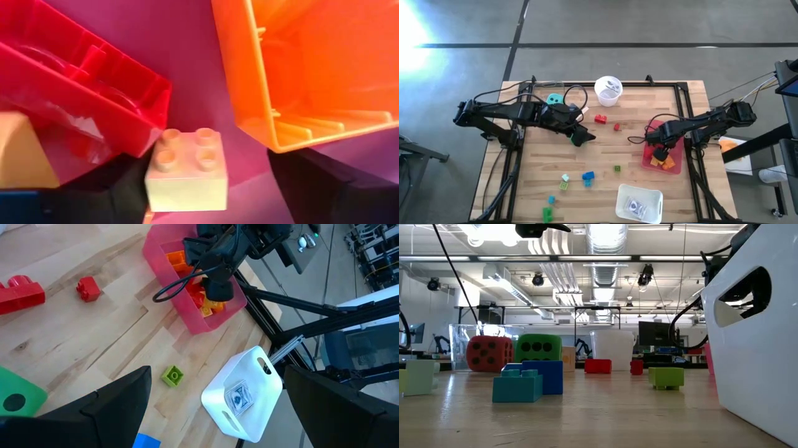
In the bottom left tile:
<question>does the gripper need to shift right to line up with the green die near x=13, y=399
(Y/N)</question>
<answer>N.</answer>
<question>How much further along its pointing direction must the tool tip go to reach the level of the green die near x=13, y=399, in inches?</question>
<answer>2.9 in in the pointing direction.</answer>
